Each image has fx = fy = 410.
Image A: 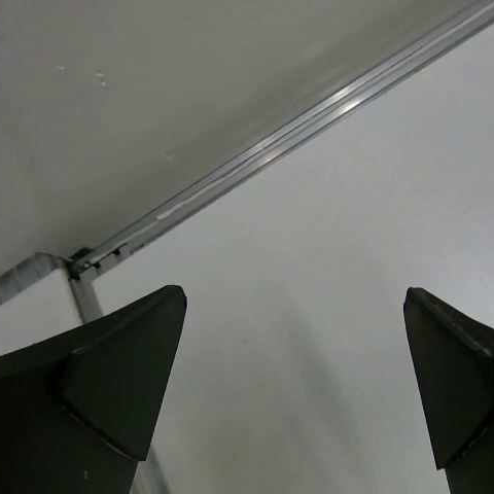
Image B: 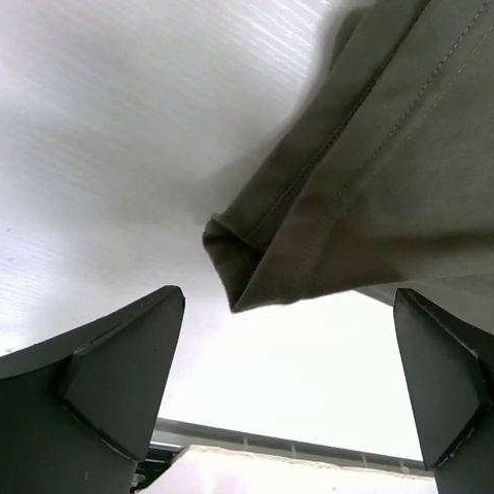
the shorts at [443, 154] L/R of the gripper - Right
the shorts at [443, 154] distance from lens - 0.16 m
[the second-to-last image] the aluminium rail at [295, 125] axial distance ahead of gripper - 0.32 m
